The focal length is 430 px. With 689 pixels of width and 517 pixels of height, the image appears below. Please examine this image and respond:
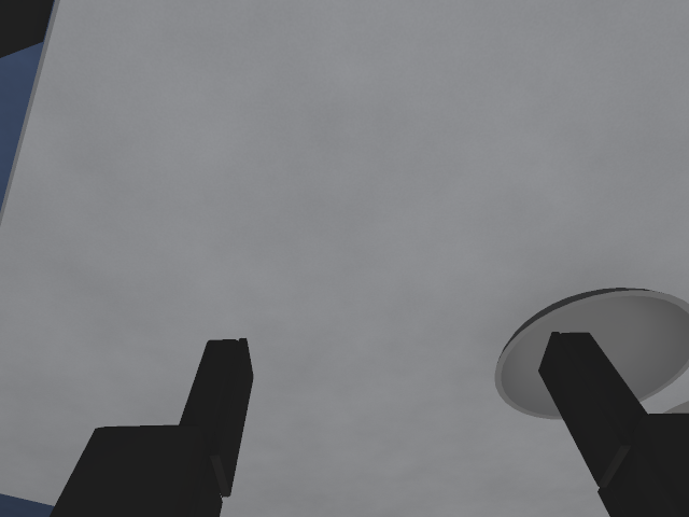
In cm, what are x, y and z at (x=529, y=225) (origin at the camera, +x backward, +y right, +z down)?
(-17.4, 7.5, -1.3)

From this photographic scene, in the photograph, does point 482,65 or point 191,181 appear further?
point 191,181

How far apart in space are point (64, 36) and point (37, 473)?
0.963 feet

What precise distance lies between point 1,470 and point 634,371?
391 millimetres

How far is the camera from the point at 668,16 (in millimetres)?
129

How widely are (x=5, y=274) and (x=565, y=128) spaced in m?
0.232

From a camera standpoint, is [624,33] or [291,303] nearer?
[624,33]

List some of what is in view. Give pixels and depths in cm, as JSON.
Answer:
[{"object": "bowl", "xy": [619, 330], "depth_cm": 20.6}]

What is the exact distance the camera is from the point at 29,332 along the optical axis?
0.681ft

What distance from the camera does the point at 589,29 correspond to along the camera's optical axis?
0.131m

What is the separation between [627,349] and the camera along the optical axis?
214 millimetres

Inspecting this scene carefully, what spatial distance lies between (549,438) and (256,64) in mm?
272

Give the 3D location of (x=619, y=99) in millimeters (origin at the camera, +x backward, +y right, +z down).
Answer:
(-143, 92, -53)

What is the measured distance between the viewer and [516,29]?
0.427 ft

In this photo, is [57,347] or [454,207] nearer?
[454,207]

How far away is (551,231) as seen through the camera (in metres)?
0.175

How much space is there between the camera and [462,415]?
255mm

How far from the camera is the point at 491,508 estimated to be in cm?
33.3
